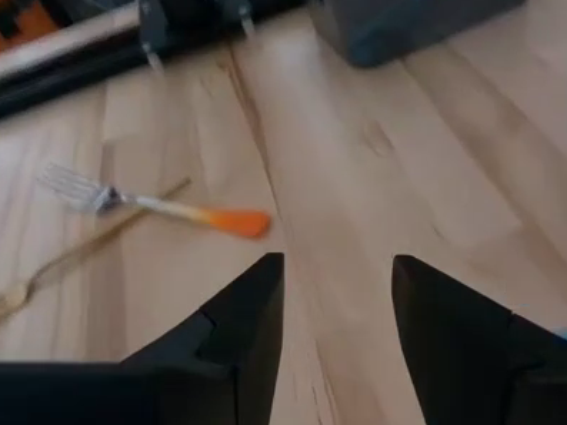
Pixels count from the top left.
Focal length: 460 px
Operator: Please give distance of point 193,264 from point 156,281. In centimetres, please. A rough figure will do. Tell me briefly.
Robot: I get 3 cm.
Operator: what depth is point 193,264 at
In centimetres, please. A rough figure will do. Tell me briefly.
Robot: 31 cm or so.
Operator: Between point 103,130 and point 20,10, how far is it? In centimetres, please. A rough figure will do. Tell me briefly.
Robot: Around 219 cm, point to point.
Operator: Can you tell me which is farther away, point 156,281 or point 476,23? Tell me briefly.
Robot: My answer is point 476,23.
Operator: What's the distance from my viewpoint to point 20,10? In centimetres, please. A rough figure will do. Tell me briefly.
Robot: It's about 217 cm away.
